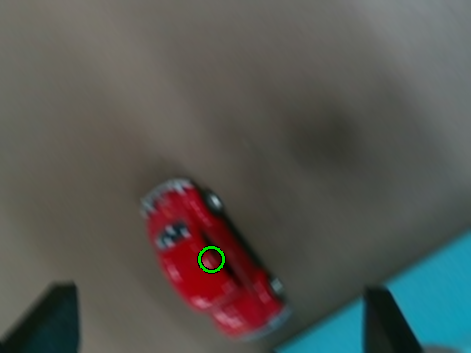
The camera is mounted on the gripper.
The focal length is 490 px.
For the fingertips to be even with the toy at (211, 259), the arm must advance 11.2 centimetres.
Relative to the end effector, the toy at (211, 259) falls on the left.
